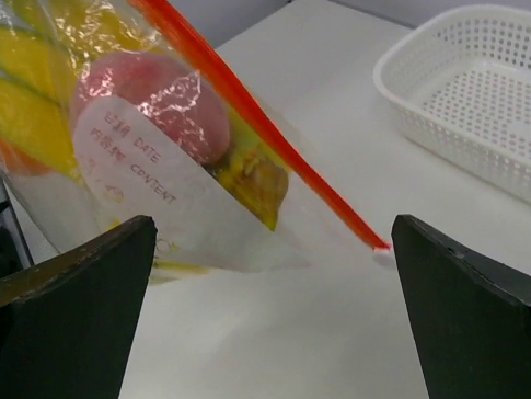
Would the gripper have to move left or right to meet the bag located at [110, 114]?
Left

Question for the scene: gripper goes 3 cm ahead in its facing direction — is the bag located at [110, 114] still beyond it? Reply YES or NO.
YES

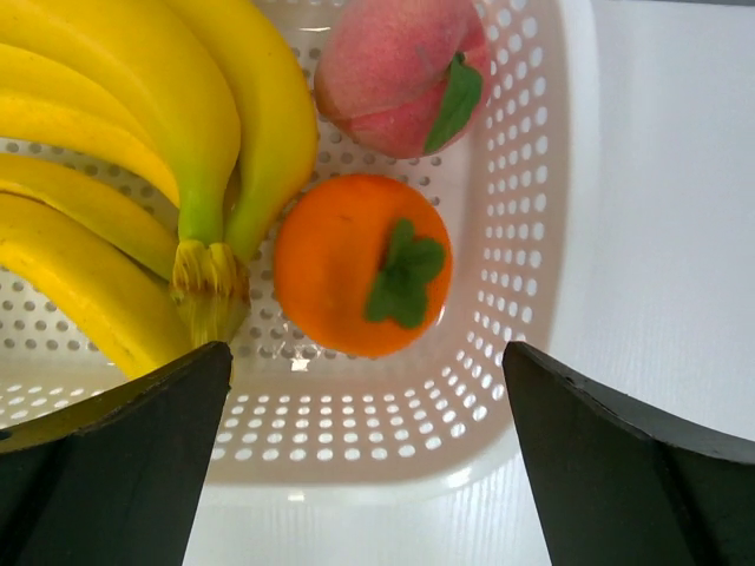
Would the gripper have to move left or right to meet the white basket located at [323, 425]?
Left

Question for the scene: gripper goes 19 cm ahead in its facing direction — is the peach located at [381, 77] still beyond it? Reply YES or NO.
NO

